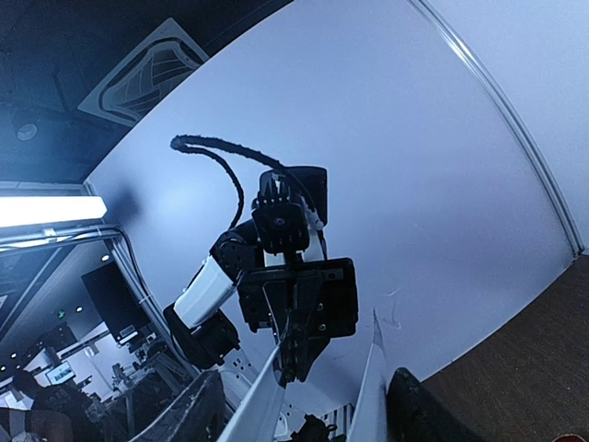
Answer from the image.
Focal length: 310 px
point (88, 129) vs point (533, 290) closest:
Point (533, 290)
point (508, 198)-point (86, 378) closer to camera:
Point (508, 198)
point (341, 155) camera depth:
674 millimeters
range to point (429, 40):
628 millimeters
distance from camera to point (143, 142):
745 millimeters
